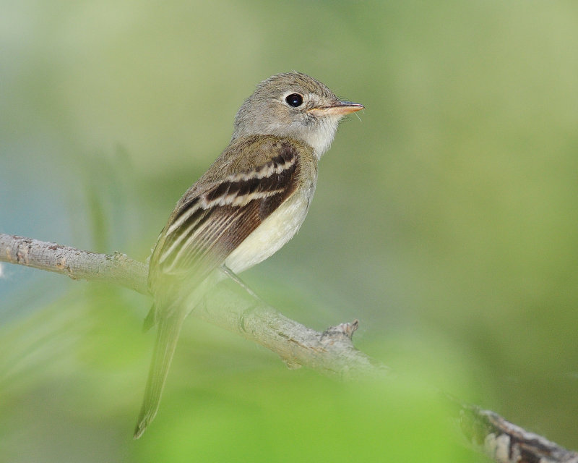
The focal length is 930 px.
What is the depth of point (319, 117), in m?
0.29
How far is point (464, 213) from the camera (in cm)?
24.2
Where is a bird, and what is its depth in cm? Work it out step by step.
Pixel: (238, 207)
Endpoints: (134, 436), (316, 80)
Apparent span = sqrt((316 - 134)**2 + (436 - 80)**2) = 400 px
True span ~ 10.6 cm
Distance = focal length * true span / apparent span = 930 * 10.6 / 400 = 24.6 cm
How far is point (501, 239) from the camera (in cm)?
23.1
